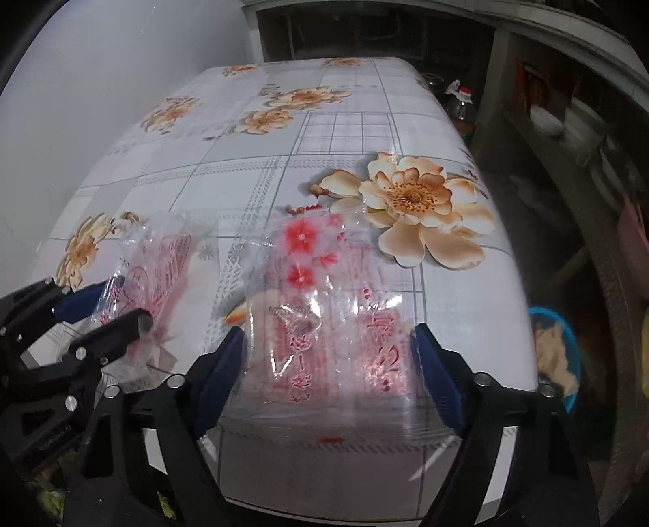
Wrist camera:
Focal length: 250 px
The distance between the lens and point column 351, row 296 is 4.9 inches.
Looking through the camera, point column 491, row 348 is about 4.3 inches away.
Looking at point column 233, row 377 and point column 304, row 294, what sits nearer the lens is point column 233, row 377.
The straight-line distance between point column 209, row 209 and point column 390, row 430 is 7.6 inches.
